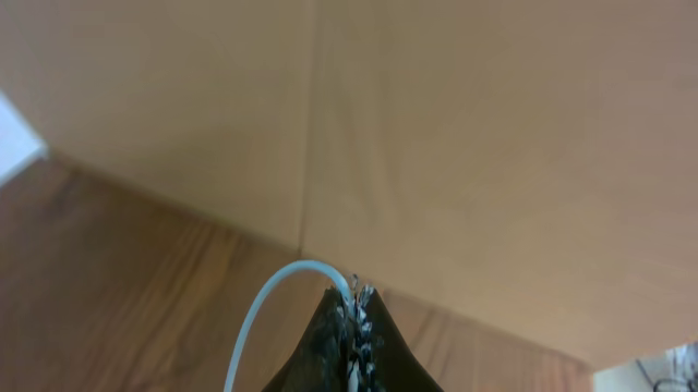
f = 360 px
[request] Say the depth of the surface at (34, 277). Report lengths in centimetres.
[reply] The camera is 41.5 centimetres from the surface at (34, 277).
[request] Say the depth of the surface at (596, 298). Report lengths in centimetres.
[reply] The camera is 32.6 centimetres from the surface at (596, 298).
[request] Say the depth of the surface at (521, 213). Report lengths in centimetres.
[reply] The camera is 27.8 centimetres from the surface at (521, 213).
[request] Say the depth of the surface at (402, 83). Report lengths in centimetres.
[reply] The camera is 22.8 centimetres from the surface at (402, 83).
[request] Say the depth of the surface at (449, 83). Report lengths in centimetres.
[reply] The camera is 21.7 centimetres from the surface at (449, 83).
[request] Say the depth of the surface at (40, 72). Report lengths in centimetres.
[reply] The camera is 37.3 centimetres from the surface at (40, 72).
